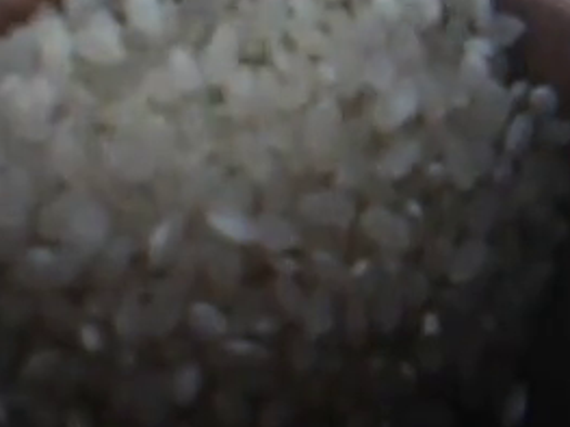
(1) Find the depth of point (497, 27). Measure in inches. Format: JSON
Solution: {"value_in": 4.0}
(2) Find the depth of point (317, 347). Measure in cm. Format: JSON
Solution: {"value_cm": 9.5}
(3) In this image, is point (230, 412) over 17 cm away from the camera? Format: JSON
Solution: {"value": false}
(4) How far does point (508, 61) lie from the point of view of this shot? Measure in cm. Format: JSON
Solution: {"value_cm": 10.3}
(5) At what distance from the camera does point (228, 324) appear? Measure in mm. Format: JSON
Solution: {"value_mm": 92}
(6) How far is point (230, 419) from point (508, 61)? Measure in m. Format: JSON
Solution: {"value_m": 0.043}
